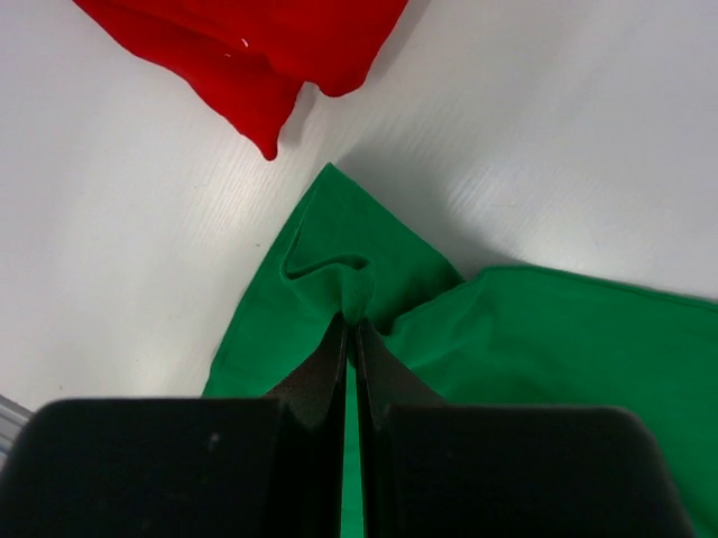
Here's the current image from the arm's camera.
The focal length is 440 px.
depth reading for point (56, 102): 28 cm.
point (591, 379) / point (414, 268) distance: 14 cm.
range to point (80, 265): 33 cm.
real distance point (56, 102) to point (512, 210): 29 cm.
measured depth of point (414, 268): 27 cm.
